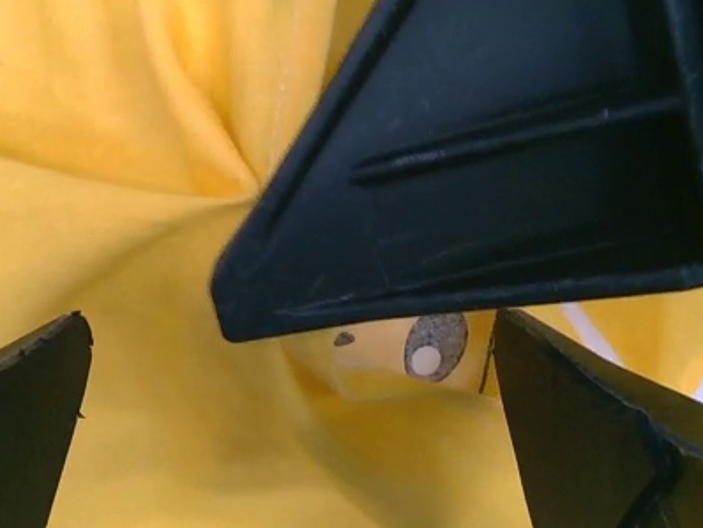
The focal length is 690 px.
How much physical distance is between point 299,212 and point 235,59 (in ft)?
0.40

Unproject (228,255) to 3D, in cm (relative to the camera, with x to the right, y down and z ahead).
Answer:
(-2.1, -0.2, 11.7)

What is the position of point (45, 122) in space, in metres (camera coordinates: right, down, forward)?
(-0.098, -0.045, 0.214)

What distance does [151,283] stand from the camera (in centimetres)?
22.6

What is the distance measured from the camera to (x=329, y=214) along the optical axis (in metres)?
0.11

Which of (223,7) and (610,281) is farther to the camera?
(223,7)

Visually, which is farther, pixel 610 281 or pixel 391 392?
pixel 391 392

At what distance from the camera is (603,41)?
0.313ft

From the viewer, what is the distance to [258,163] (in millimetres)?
220

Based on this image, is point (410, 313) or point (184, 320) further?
point (184, 320)

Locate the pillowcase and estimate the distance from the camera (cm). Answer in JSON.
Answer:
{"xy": [20, 50], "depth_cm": 21.0}

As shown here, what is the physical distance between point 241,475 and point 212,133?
11.5 centimetres

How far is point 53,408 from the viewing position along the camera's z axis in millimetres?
130

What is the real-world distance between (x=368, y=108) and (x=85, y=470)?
0.585ft

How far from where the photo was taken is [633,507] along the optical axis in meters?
0.09

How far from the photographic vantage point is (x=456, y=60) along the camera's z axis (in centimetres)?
10.1

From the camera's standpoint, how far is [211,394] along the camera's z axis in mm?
233
